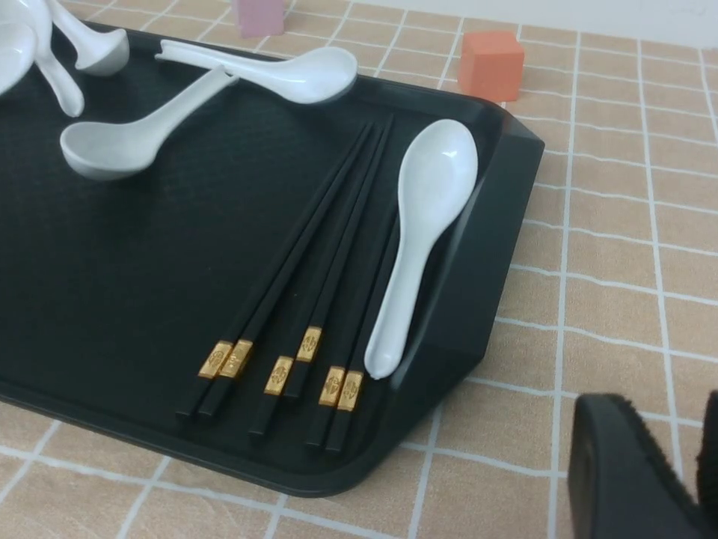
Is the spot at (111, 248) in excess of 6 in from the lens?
Yes.
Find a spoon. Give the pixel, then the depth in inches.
(422, 224), 14.0 in
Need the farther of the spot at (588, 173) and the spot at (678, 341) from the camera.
The spot at (588, 173).
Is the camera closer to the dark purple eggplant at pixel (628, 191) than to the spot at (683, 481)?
No dark purple eggplant in view.
